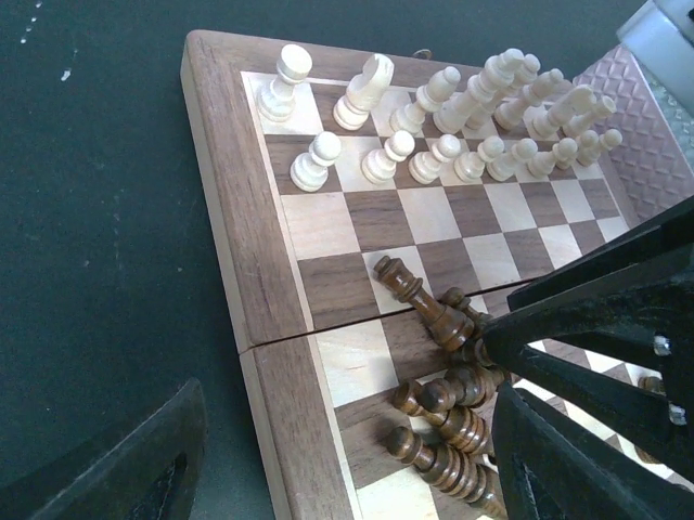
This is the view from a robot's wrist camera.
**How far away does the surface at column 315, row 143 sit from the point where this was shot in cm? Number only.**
16.5

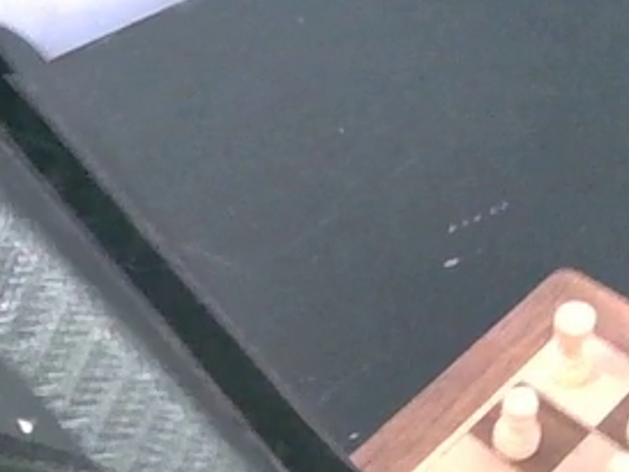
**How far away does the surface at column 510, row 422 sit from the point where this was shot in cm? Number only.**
30.2

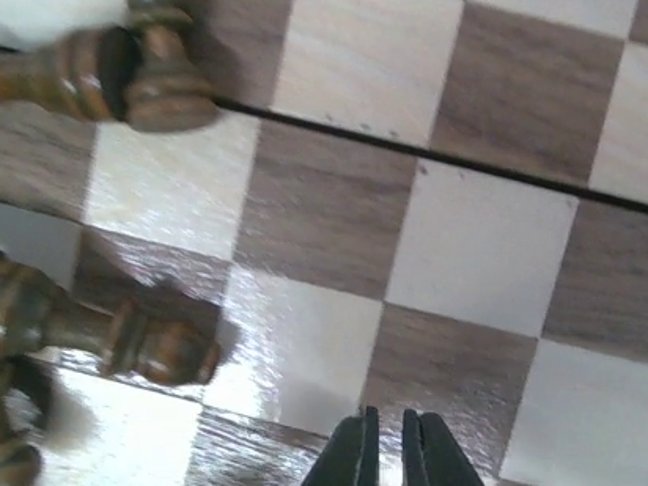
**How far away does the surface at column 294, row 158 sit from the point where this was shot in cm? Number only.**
11.7

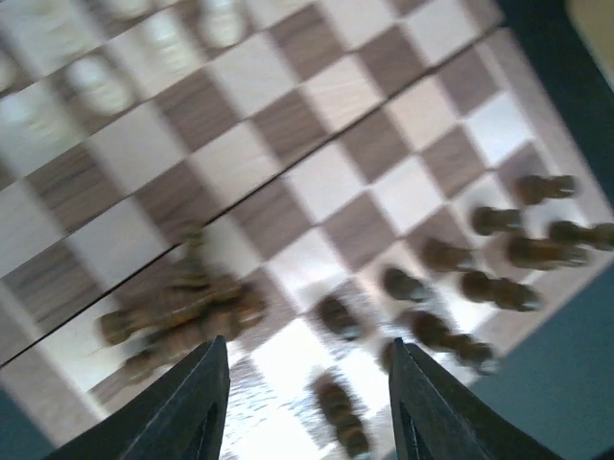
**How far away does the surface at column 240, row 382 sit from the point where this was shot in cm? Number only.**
17.1

